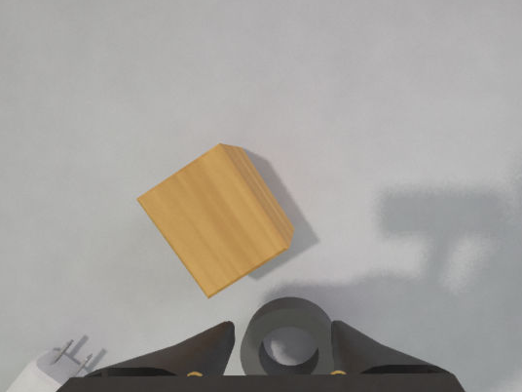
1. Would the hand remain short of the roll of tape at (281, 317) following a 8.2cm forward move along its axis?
No.
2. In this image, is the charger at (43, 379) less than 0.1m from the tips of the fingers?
No.
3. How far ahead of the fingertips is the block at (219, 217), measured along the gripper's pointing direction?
2cm.
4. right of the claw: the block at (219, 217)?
No.
